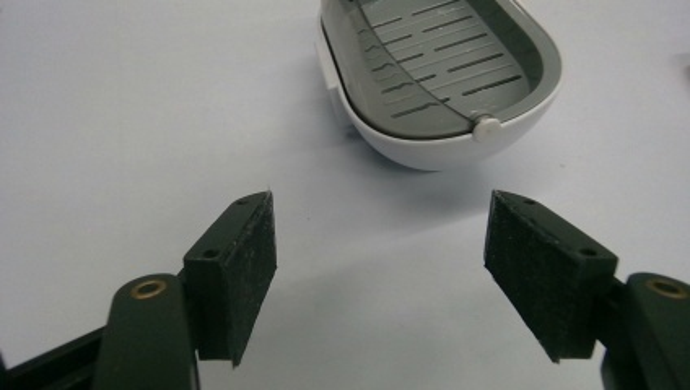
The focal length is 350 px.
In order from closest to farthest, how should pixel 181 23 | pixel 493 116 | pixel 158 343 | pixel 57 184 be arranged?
pixel 158 343 → pixel 493 116 → pixel 57 184 → pixel 181 23

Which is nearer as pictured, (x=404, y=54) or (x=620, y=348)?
(x=620, y=348)

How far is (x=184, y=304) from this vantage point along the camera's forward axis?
62 mm

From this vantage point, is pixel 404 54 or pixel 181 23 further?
pixel 181 23

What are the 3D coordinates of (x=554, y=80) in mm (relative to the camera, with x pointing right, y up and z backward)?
(77, 43, -130)

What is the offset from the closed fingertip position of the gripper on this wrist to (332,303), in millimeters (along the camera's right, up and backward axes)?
(-14, -33, -18)

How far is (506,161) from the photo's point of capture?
7.03 inches

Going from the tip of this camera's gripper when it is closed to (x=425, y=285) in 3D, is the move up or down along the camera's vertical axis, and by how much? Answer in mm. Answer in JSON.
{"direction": "down", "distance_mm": 28}

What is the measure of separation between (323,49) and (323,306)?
11.8 cm

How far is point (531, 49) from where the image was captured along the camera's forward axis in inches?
5.68

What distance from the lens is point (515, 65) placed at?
152mm

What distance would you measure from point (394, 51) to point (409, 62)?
1.2cm

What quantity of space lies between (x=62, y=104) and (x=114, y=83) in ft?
0.09

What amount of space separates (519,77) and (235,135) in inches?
5.23

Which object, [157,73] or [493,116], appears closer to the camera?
[493,116]

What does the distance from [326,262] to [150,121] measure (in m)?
0.12

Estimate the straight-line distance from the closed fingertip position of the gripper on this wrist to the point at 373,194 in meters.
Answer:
0.05

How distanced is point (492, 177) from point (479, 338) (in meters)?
0.08

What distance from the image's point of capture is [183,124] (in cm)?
17.8

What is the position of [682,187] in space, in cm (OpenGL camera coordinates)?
(17.0, 0.4, -17.7)

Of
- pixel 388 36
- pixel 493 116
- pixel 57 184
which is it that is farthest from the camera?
pixel 388 36

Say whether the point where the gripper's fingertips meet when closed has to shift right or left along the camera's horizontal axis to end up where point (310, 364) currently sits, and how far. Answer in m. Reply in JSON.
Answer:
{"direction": "left", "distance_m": 0.021}

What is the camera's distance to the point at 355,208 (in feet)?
0.51

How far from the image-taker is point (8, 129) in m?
0.17

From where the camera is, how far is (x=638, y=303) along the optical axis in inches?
2.34

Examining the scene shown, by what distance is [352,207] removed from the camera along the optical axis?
0.16 metres

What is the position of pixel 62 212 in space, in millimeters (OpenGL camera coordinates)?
(-117, -7, -145)
